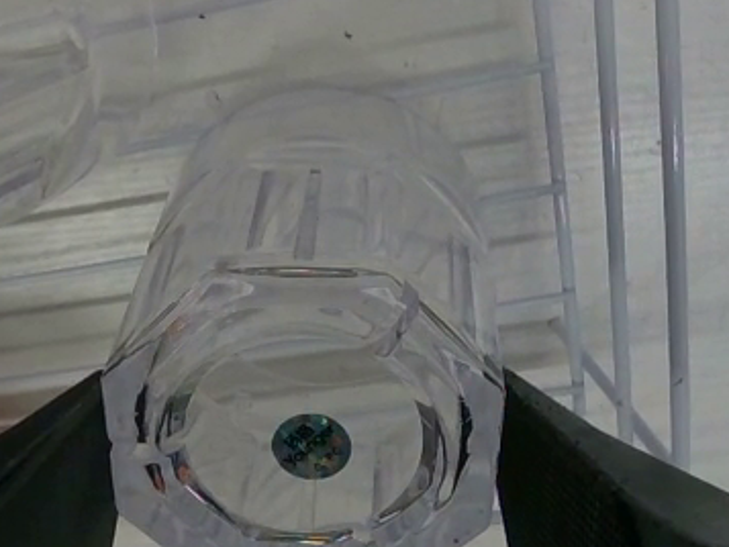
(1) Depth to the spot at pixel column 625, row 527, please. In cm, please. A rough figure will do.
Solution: 8 centimeters
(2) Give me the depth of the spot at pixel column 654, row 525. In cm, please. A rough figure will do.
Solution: 8 centimeters
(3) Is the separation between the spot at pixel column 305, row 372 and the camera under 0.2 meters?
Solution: yes
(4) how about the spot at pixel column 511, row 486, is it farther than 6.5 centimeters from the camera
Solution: yes
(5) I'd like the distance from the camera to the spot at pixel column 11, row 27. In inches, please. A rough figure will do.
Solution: 5 inches
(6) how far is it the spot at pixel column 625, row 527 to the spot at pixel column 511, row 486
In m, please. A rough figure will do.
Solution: 0.02 meters
